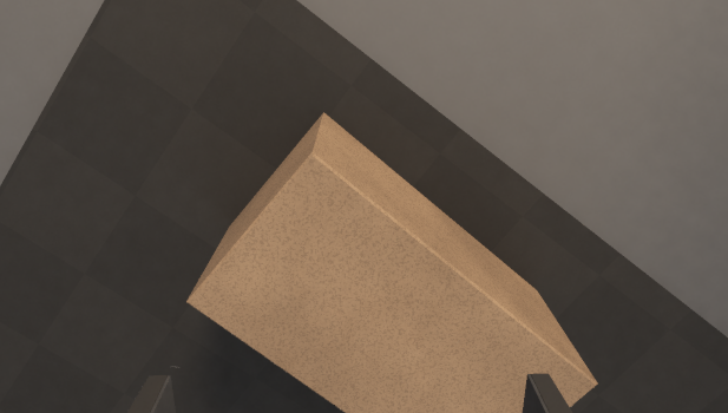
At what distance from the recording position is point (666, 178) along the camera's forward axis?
0.258 metres

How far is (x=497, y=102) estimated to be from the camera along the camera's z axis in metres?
0.246

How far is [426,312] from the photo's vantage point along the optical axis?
0.193 m

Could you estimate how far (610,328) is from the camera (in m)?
0.281

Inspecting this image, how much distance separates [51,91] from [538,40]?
8.14 inches

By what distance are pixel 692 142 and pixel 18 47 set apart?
0.291m

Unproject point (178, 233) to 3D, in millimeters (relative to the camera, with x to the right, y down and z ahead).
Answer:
(-86, 12, 261)

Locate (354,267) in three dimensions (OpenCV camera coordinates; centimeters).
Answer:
(-0.3, 2.0, 18.7)

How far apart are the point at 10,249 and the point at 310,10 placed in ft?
0.585

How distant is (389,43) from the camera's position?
0.237 meters

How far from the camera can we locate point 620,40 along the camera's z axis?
0.238m

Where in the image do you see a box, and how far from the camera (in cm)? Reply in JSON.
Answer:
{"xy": [387, 308], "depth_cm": 19.2}

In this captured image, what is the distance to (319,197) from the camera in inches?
7.05

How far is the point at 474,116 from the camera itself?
0.247 m

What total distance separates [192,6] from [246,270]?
11.4 centimetres
